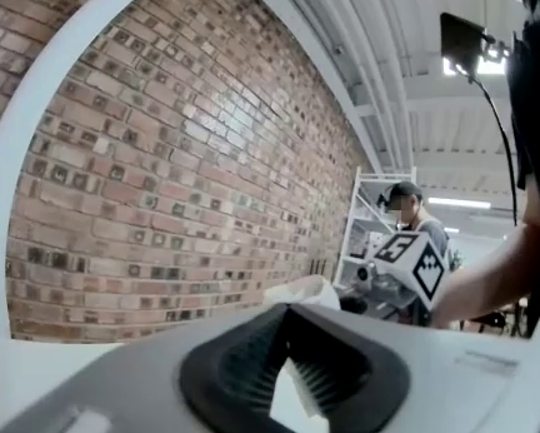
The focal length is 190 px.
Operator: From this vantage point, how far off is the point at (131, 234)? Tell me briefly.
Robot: Along the camera's viewing axis, the point at (131, 234) is 21 inches out.
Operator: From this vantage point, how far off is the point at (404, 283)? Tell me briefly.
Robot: Along the camera's viewing axis, the point at (404, 283) is 7 inches out.
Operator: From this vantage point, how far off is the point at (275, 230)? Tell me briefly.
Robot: Along the camera's viewing axis, the point at (275, 230) is 41 inches out.
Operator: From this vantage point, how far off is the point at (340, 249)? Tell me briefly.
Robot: Along the camera's viewing axis, the point at (340, 249) is 72 inches out.
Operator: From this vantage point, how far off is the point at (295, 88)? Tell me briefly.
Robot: Along the camera's viewing axis, the point at (295, 88) is 40 inches out.
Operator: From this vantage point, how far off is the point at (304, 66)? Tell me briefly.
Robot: Along the camera's viewing axis, the point at (304, 66) is 41 inches out.
